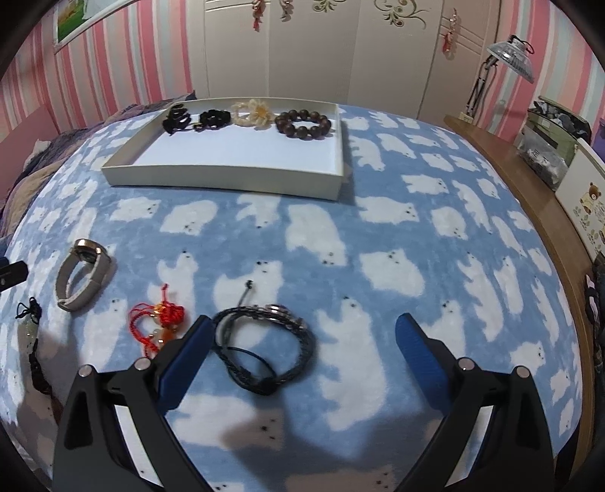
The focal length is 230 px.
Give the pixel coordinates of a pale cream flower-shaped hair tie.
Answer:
[252,113]

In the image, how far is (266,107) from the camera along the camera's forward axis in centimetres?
34.3

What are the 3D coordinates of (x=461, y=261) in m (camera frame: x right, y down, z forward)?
(0.172, 0.014, 0.210)

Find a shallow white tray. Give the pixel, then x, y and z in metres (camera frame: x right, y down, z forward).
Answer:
(227, 177), at (-0.080, -0.075, 0.231)

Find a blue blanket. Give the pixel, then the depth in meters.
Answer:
[378, 234], 0.223 meters

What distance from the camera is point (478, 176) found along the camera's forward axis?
12.74 inches

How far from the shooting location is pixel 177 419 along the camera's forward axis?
0.11 metres

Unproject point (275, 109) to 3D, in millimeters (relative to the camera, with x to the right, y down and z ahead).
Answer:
(-52, -258, 374)

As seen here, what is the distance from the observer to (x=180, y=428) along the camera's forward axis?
10.7cm

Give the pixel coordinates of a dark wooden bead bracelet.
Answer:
(303, 122)

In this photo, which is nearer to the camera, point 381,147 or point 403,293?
point 403,293

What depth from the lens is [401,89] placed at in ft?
2.97

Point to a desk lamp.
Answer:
(510, 57)

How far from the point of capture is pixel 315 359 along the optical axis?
0.15 metres

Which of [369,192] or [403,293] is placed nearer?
[403,293]

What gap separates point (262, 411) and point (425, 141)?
475 millimetres

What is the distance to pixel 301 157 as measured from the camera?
294 mm

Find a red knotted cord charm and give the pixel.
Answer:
(159, 321)

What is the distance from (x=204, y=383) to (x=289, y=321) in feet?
0.25

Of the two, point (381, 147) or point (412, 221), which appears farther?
point (381, 147)

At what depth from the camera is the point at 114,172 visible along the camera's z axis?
8.90 inches

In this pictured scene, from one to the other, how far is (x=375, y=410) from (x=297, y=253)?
14.3cm

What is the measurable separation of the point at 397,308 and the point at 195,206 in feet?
0.73
